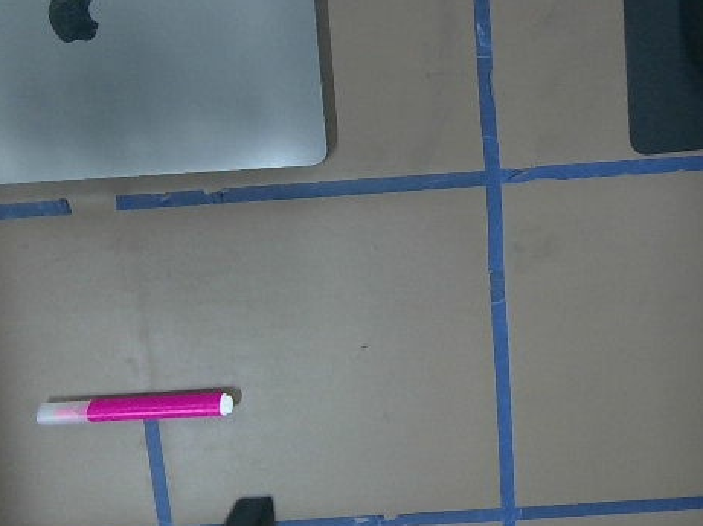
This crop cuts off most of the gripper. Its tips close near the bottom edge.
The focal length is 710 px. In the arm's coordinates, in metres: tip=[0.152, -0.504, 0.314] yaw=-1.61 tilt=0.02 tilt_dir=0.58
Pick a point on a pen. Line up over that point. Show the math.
Pen: at (134, 407)
Where the gripper would land: (458, 292)
Gap right in the image: about -0.223 m
Gap up in the image: about -0.074 m
Image right, in the arm's axes = (cos(yaw), sin(yaw)) = (cos(-1.61), sin(-1.61)) = (-0.039, -0.999)
Image up, in the arm's axes = (-sin(yaw), cos(yaw)) = (0.999, -0.039)
Move = gap right * image right + gap up * image up = -0.223 * (-0.039, -0.999) + (-0.074) * (0.999, -0.039) = (-0.065, 0.226) m
New position = tip + move = (0.152, -0.504) + (-0.065, 0.226) = (0.087, -0.278) m
Length of the move = sqrt((-0.065)^2 + 0.226^2) = 0.235 m
Lined up before moving (within 0.02 m)? 0.235 >= 0.02, so no
